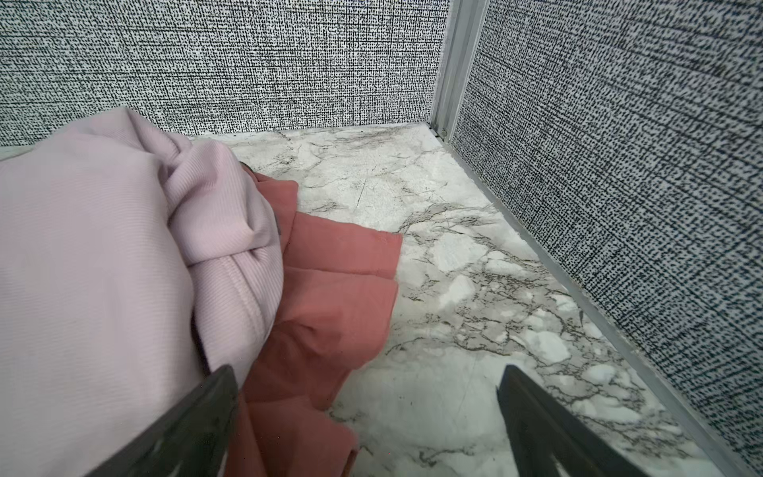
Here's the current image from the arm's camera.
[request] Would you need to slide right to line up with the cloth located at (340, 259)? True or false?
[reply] false
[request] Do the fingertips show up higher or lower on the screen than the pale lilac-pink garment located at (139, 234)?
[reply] lower
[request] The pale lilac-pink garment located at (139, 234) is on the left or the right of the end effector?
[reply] left
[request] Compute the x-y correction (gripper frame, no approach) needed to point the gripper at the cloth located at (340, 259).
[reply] 2.4 cm left, 3.6 cm down
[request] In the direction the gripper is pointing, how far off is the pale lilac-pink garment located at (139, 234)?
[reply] 4.6 cm
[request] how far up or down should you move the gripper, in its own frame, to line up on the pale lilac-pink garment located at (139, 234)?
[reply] 3.1 cm up
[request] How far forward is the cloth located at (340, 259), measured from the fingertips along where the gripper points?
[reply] 13.1 cm
